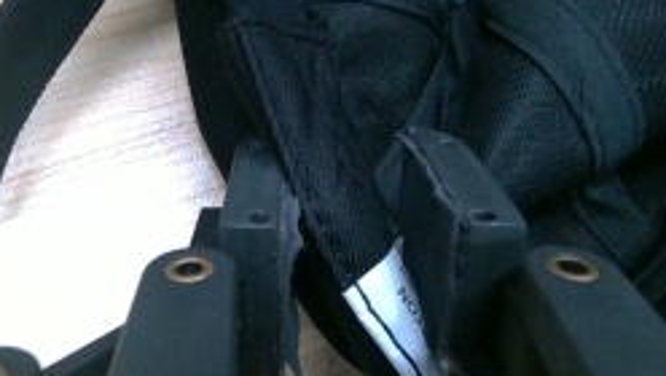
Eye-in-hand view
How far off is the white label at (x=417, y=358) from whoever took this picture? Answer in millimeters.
about 87 millimeters
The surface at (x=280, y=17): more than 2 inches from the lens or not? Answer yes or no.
yes
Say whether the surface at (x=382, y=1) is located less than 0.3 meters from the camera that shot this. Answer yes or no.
yes
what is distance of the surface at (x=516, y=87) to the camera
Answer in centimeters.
about 12.2 centimeters
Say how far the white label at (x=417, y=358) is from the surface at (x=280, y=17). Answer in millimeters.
about 57 millimeters
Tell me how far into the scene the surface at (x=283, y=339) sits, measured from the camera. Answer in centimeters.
about 8.0 centimeters
